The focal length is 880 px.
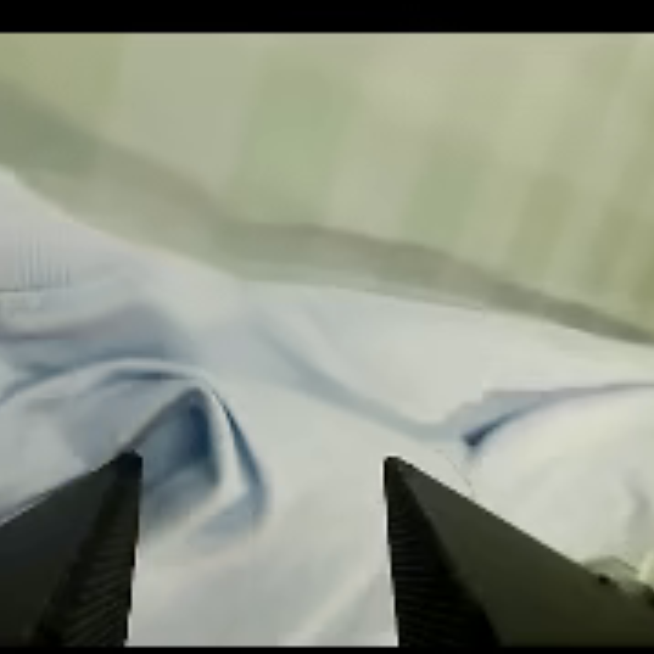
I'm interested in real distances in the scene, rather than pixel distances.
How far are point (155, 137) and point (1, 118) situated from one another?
39 millimetres

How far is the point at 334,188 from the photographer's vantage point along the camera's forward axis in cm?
25.2

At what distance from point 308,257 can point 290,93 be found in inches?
1.94

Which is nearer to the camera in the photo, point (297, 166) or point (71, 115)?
point (71, 115)

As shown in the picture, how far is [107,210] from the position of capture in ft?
0.639

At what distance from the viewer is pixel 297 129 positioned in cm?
23.2

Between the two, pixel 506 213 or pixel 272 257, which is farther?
pixel 506 213

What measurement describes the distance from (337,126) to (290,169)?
0.065 ft

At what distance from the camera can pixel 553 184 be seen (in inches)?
13.85

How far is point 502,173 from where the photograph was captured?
12.56 inches

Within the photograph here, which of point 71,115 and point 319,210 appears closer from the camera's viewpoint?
point 71,115

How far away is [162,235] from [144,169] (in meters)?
0.018

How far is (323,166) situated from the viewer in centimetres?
24.5

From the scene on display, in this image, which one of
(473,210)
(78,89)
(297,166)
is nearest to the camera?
(78,89)

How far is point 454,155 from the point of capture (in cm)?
29.1

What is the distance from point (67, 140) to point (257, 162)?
58mm

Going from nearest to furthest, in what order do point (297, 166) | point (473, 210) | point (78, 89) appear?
point (78, 89), point (297, 166), point (473, 210)

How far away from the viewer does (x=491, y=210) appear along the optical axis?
0.323m

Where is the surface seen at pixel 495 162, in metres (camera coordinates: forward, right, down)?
(0.312, 0.059, -0.057)

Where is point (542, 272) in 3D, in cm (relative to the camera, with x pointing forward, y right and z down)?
(37.3, 9.0, -2.3)

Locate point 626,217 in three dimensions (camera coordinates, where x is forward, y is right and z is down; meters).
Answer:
(0.418, 0.139, -0.051)

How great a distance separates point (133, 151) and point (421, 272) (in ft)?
0.439

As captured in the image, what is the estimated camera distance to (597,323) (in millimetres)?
440
